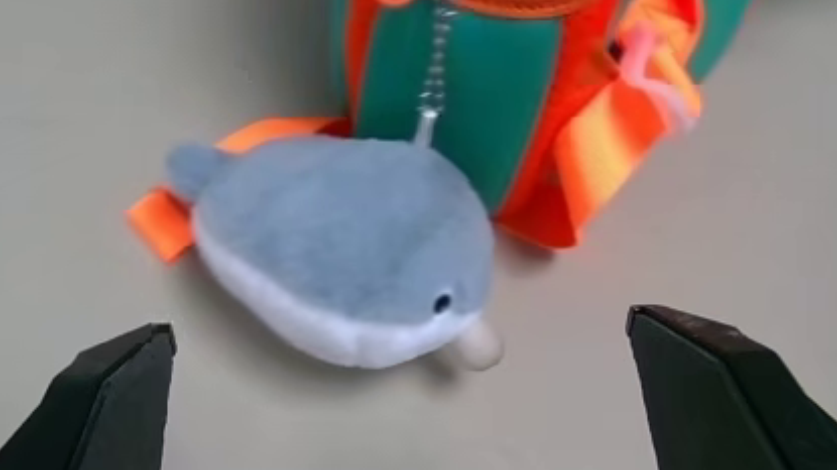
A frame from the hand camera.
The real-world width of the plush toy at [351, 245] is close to 8.2 cm.
